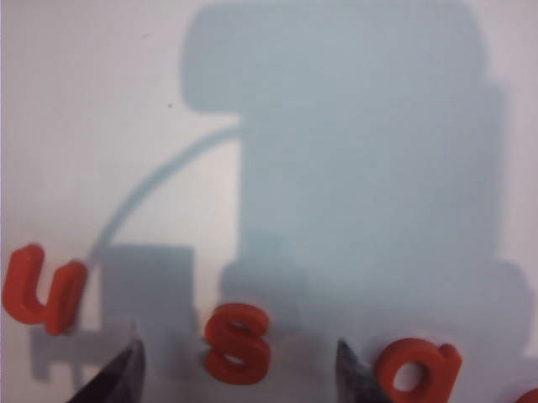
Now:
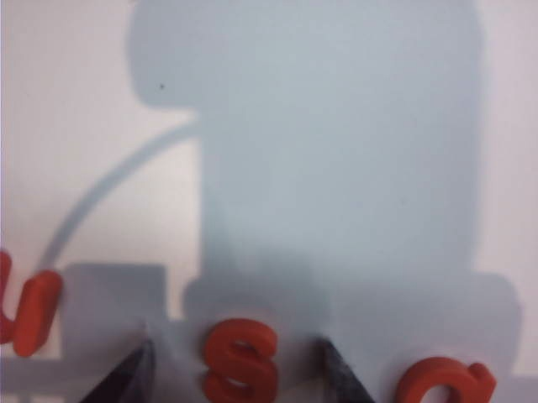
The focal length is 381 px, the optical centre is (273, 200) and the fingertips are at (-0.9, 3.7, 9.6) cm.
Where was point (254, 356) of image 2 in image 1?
[247, 335]
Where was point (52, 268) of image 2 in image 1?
[79, 257]
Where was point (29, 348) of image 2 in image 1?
[57, 328]
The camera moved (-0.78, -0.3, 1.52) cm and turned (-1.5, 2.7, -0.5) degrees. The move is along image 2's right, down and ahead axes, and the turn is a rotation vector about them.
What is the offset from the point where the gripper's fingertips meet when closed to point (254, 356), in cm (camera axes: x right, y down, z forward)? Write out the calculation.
Match in image 1: (247, 335)
Lens distortion: small
With the camera's turn undone = (247, 335) rotated by (1.5, -2.7, 0.5) degrees = (228, 324)
Parallax in y = 324 - 356 = -32 px
Pixels from centre = 324 - 200 = 124 px
Depth = (focal length · move down - pixels from centre · move ahead) / parallax = (381 · (-0.3) - 124 · 1.52) / (-32) = (-114.3 - 188.48) / (-32) = -302.78 / (-32) = 9.5 cm
Right of the camera = (x - centre x) · depth / focal length = (254 - 273) · 9.5 / 381 = -0.5 cm
Down from the camera = (y - centre y) · depth / focal length = (356 - 200) · 9.5 / 381 = 3.9 cm
From the fingertips = (right, down, depth) - fingertips = (-0.5, 3.9, 9.5) - (-0.9, 3.7, 9.6) = (0.4, 0.2, -0.1) cm
Between the fingers? yes
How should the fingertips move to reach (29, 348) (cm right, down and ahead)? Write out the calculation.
Match in image 1: (57, 328)
Lens distortion: small
With the camera's turn undone = (57, 328) rotated by (1.5, -2.7, 0.5) degrees = (33, 318)
Parallax in y = 318 - 348 = -30 px
Pixels from centre = 318 - 200 = 118 px
Depth = (focal length · move down - pixels from centre · move ahead) / parallax = (381 · (-0.3) - 118 · 1.52) / (-30) = (-114.3 - 179.36) / (-30) = -293.66 / (-30) = 9.8 cm
Right of the camera = (x - centre x) · depth / focal length = (29 - 273) · 9.8 / 381 = -6.3 cm
Down from the camera = (y - centre y) · depth / focal length = (348 - 200) · 9.8 / 381 = 3.8 cm
From the fingertips = (right, down, depth) - fingertips = (-6.3, 3.8, 9.8) - (-0.9, 3.7, 9.6) = (-5.4, 0.1, 0.2) cm
Between the fingers? no
